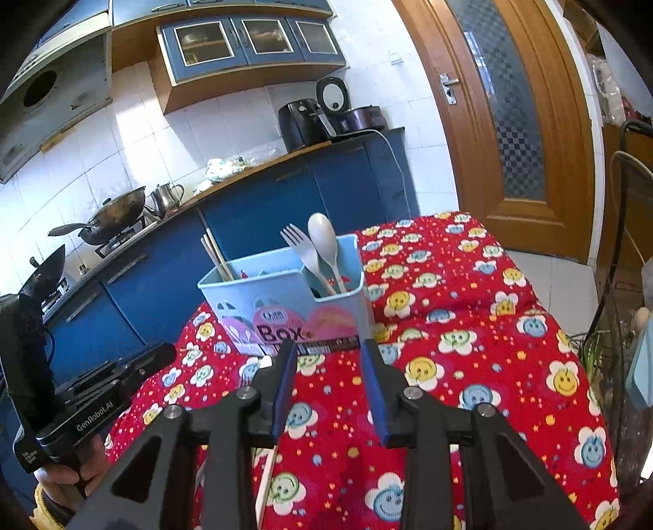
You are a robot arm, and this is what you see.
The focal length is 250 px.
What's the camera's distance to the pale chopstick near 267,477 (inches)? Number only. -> 6.2
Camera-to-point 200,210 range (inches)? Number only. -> 26.8
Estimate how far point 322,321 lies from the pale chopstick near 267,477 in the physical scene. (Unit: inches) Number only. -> 6.4
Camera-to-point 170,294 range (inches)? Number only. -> 26.0
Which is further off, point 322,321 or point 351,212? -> point 351,212
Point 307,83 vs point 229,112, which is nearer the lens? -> point 229,112
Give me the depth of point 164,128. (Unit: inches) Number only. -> 34.1
